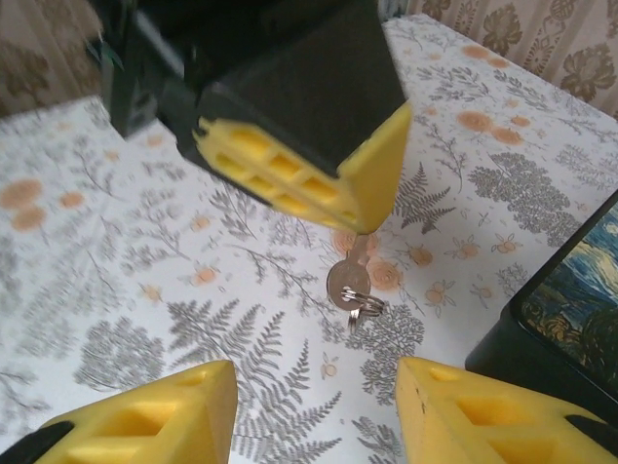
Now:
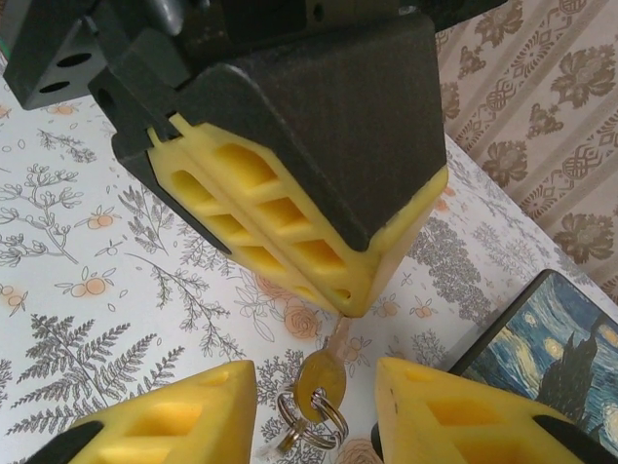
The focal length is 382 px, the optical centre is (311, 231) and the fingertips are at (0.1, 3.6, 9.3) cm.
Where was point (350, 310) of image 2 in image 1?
[360, 228]
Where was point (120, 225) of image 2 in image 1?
[215, 223]
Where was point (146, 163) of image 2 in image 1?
[198, 154]
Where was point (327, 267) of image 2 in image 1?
[328, 197]
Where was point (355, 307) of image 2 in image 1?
[361, 224]
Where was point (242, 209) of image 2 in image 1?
[261, 170]
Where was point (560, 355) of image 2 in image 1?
out of view
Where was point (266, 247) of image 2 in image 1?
[287, 192]
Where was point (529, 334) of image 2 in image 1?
[612, 244]
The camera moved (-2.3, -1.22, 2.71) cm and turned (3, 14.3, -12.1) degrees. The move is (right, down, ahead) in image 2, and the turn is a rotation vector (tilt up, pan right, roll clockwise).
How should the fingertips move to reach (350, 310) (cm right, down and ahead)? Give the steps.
Match in image 1: (360, 228)
Lens distortion: small
Without the rotation = (360, 228) rotated by (-3, -14.3, 12.1) degrees = (262, 248)
Shift in x = 262 − 350 = -88 px
Pixels from centre = 262 − 311 = -49 px
Depth = (focal length × move right − pixels from centre × move ahead) ÷ shift = (382 × (-2.3) − (-49) × 2.71) ÷ (-88) = (-878.6 − (-132.79)) ÷ (-88) = -745.81 ÷ (-88) = 8.5 cm
Right of the camera = (x − centre x) × depth ÷ focal length = (350 − 311) × 8.5 ÷ 382 = 0.9 cm
Down from the camera = (y − centre y) × depth ÷ focal length = (310 − 231) × 8.5 ÷ 382 = 1.8 cm
Offset = (right, down, depth) − fingertips = (0.9, 1.8, 8.5) − (0.1, 3.6, 9.3) = (0.8, -1.8, -0.8) cm
Between the fingers? no
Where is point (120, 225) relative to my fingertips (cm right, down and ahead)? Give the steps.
Match in image 1: (215, 223)
Lens distortion: small, but there's too little parallax to triangulate reliably
Estimated depth ≈ 28.9 cm
Right of the camera ≈ -14.6 cm
Down from the camera ≈ -0.5 cm
Offset = (right, down, depth) − fingertips = (-14.6, -0.5, 28.9) − (0.1, 3.6, 9.3) = (-14.7, -4.1, 19.6) cm
Between the fingers? no
